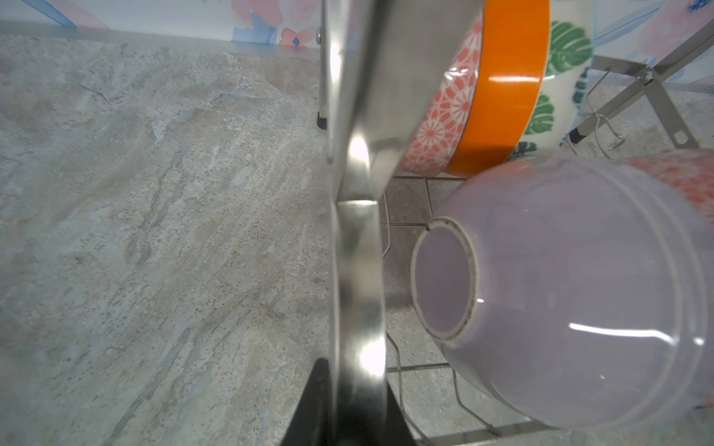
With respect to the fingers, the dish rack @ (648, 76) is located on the right.
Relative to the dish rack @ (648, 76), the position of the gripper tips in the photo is lower.
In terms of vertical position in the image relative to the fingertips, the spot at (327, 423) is further down.
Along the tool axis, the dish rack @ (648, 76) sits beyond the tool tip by 20.6 centimeters.
